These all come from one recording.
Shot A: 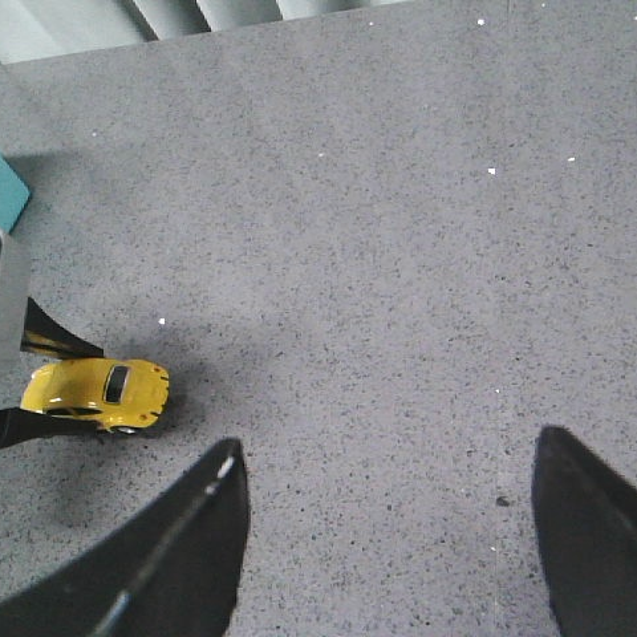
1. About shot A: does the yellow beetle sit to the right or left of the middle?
Left.
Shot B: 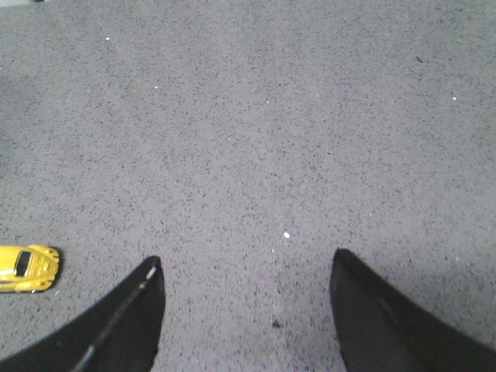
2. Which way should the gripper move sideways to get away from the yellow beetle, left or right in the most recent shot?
Right.
